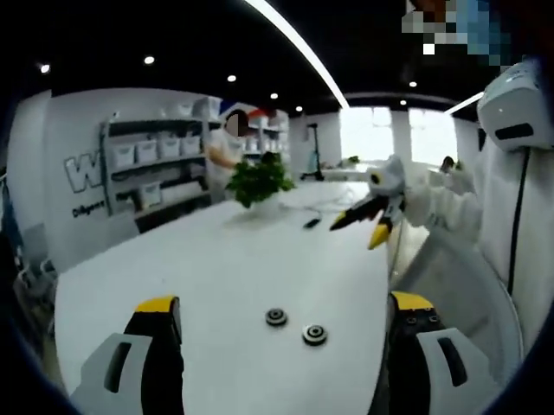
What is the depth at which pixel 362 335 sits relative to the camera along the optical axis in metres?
0.262

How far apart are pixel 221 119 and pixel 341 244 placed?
9.582 ft

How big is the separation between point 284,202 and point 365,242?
0.721 meters

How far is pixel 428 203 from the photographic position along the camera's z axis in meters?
0.299

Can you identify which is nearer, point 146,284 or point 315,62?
point 146,284

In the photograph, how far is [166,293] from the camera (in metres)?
0.401

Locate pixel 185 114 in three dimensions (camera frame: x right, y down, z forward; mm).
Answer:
(-1307, -1333, 2002)

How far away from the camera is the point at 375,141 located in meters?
4.396

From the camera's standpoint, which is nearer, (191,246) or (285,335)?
(285,335)

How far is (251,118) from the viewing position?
11.406 ft

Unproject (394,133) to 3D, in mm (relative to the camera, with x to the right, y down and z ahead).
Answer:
(3148, -2207, 4109)

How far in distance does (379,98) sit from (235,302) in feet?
18.866

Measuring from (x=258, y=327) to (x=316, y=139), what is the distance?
2280mm

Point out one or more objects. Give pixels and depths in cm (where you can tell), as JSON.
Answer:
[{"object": "long light strip", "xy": [302, 46]}, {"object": "person", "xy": [227, 147]}, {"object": "leafy green potted plant", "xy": [260, 181], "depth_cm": 88.4}]

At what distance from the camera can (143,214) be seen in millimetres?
1671

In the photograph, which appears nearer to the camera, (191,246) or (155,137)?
(191,246)

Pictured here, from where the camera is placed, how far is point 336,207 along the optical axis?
41.09 inches

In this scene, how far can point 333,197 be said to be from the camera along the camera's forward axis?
1278 millimetres
